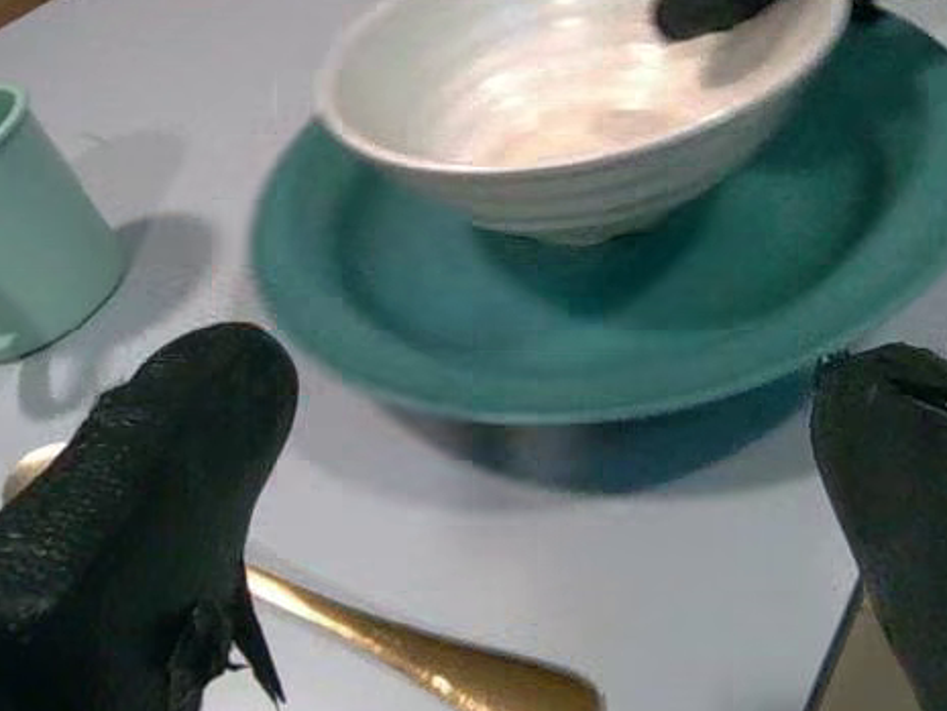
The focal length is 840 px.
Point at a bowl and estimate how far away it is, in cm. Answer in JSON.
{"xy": [516, 84], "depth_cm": 28.8}
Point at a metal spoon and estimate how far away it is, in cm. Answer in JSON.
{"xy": [542, 705], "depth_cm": 16.9}
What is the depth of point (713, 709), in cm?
16.2
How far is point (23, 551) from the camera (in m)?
0.06
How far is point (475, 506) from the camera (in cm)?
20.5
